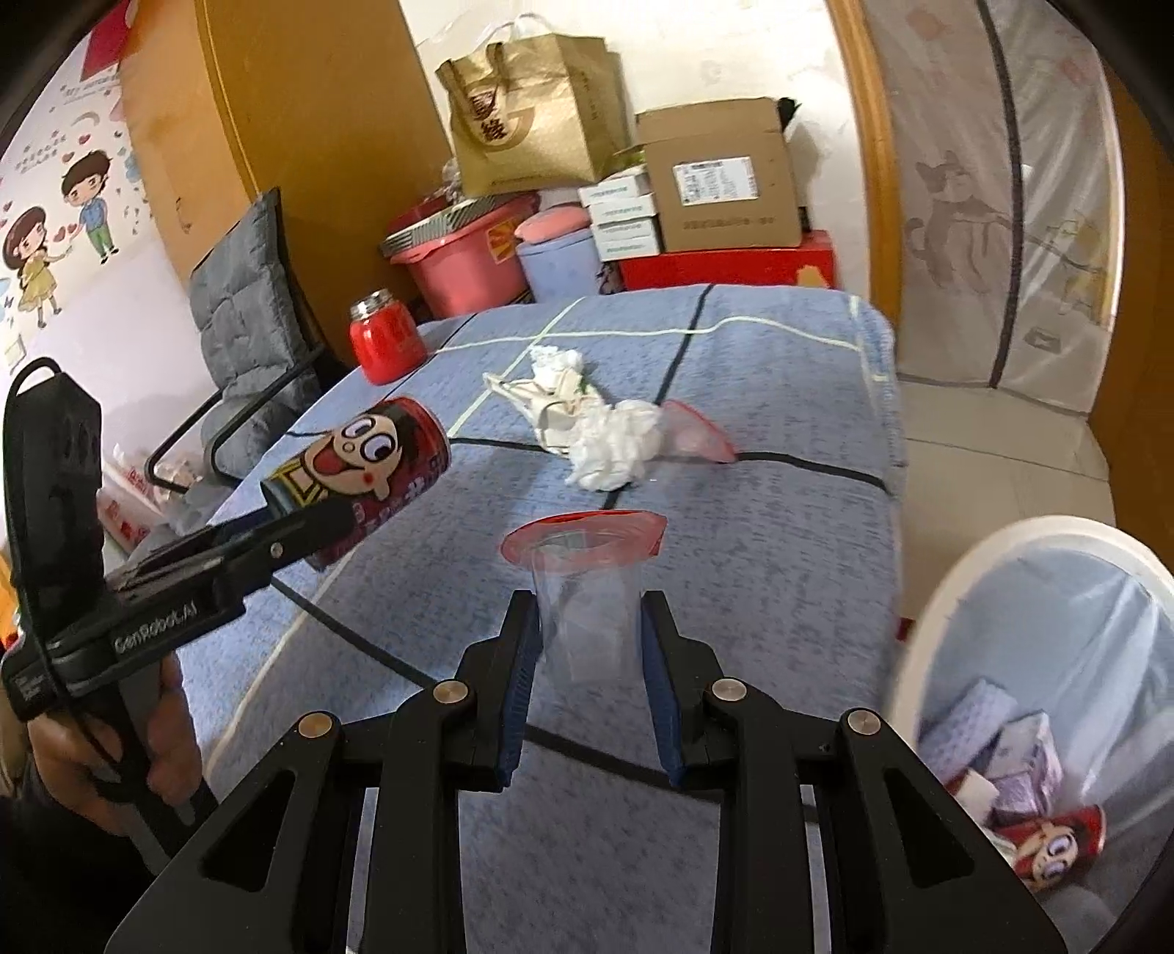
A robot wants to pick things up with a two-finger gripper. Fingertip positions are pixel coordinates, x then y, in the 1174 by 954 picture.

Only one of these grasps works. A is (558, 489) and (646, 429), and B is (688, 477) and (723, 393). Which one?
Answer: A

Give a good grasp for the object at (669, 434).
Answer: [[523, 450], [613, 397]]

